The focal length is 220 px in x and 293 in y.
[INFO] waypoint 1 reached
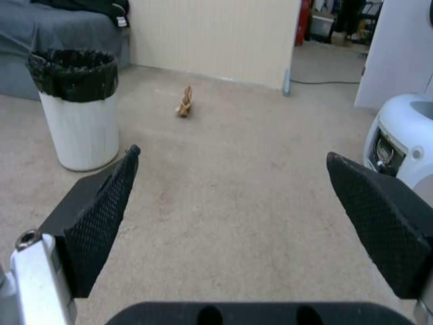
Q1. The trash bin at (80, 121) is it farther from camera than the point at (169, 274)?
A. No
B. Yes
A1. B

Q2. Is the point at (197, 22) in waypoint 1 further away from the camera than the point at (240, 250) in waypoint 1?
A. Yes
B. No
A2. A

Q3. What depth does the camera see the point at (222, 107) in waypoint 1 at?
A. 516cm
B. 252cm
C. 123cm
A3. C

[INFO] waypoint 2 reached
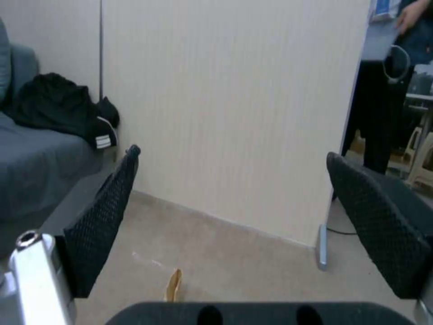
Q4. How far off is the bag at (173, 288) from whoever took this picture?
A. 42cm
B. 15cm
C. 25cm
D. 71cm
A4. D

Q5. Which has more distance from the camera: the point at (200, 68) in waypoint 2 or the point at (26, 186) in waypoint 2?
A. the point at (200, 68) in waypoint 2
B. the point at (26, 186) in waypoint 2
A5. A

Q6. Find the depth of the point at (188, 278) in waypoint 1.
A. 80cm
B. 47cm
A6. B

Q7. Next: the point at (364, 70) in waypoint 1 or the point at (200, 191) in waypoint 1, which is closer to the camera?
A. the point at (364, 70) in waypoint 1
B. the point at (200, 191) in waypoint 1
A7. B

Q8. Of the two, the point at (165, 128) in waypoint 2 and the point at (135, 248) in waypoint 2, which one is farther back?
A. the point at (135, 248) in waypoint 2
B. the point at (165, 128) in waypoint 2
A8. B

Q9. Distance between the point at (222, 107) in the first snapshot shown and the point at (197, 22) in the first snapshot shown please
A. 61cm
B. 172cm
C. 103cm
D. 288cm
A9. A

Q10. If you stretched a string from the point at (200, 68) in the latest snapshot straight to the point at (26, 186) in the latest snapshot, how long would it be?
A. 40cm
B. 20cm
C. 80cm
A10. C

